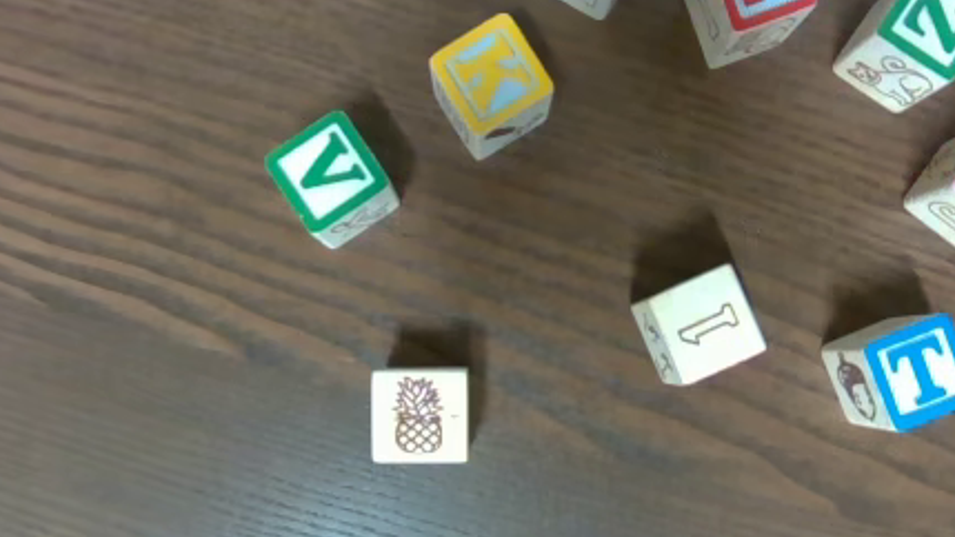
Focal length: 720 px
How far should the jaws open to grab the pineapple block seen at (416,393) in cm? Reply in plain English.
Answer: 3.0 cm
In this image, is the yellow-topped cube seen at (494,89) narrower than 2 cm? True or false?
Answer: false
